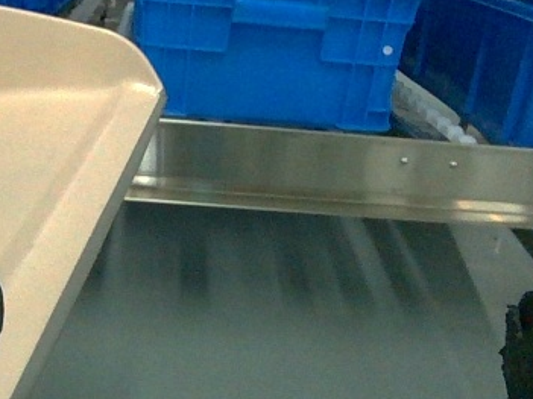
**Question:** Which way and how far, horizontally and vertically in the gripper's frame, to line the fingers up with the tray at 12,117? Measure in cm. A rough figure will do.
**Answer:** Go 10 centimetres left and 6 centimetres down.

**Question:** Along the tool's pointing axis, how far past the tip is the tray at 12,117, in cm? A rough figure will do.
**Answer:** The tray at 12,117 is 21 centimetres ahead.

